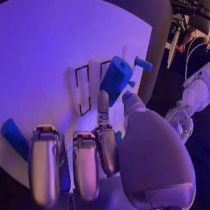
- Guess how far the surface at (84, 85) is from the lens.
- Roughly 12.8 cm
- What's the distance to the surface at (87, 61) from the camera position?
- Roughly 12.1 cm
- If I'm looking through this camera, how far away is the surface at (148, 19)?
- Roughly 20.8 cm
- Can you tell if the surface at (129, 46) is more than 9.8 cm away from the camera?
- Yes
